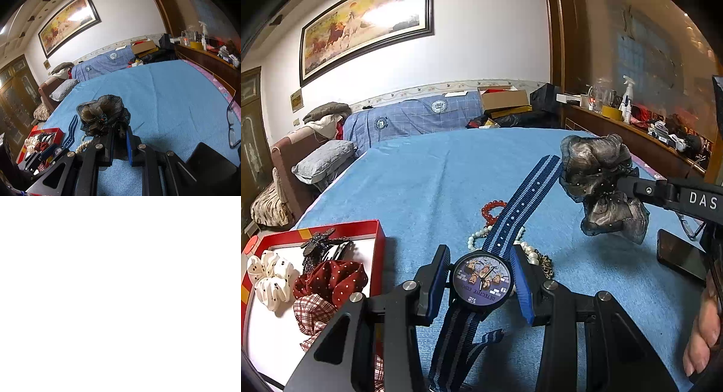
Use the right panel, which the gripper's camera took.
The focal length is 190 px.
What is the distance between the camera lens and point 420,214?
25.4cm

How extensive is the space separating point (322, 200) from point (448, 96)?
1.50 m

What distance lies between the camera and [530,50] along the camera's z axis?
134.0 cm

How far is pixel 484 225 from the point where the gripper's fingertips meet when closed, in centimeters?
10.2

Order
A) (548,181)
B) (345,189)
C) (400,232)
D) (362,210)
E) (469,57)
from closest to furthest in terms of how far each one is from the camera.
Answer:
(548,181), (400,232), (362,210), (345,189), (469,57)

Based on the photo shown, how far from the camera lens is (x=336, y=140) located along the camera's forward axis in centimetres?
134.1

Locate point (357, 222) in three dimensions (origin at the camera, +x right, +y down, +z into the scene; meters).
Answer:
(-0.155, 0.025, 0.195)

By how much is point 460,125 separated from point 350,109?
4.440ft

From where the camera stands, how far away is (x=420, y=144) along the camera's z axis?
51.2 centimetres

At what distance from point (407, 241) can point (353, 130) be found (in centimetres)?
183.4

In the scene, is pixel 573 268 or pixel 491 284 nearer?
pixel 491 284

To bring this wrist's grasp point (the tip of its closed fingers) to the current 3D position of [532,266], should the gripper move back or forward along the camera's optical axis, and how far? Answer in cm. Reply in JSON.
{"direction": "back", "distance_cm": 3.9}

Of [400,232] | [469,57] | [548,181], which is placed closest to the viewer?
[548,181]

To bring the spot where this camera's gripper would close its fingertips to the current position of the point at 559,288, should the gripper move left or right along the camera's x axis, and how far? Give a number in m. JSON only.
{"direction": "right", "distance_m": 0.036}

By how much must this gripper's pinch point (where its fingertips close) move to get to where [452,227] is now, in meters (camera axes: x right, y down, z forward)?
(-0.035, -0.002, 0.099)

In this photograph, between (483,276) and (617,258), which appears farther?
(617,258)

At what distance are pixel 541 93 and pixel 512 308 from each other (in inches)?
64.95

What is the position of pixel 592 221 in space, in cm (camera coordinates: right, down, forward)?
(8.3, 1.4, 12.0)

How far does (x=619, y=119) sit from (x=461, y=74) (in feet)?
4.83

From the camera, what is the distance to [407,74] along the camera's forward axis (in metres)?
1.42

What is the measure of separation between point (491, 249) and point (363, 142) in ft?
6.01

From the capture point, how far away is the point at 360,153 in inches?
57.54

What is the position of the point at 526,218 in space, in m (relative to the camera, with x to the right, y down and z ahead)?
(0.032, 0.011, 0.125)

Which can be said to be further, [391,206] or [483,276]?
[391,206]

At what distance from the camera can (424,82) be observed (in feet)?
4.91

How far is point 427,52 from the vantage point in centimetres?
131.2

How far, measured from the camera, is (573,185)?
0.13m
